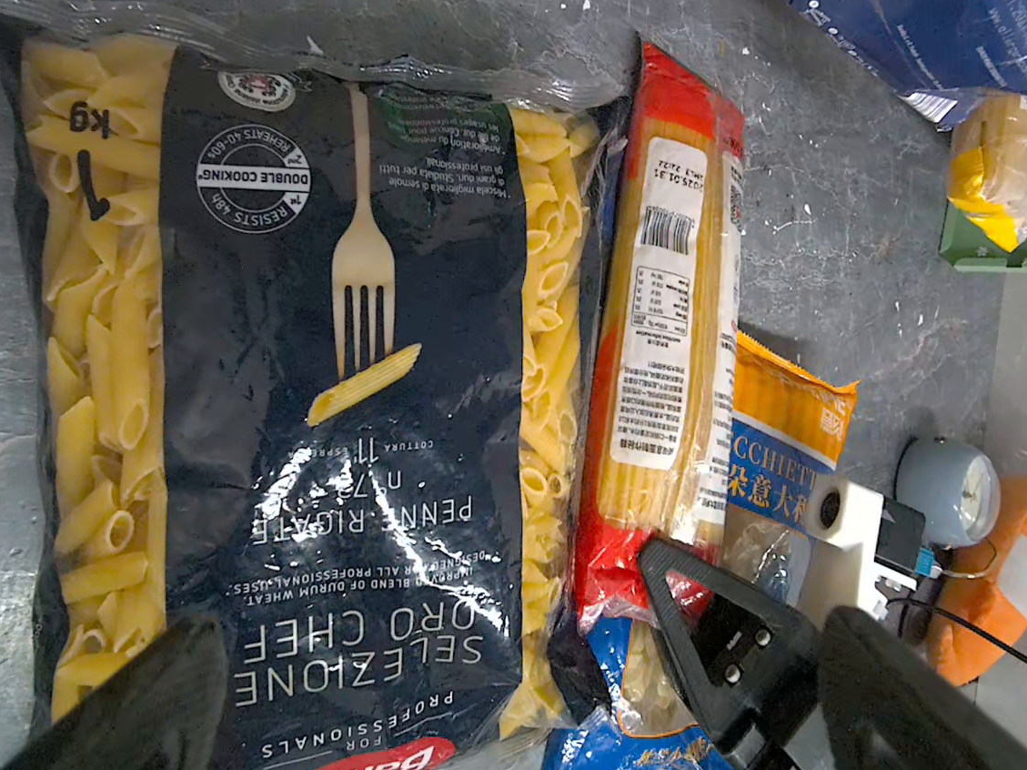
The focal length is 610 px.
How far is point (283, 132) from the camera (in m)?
0.183
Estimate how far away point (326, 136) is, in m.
0.187
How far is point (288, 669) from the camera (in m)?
0.188
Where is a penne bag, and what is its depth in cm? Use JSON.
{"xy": [317, 240], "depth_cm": 18.1}
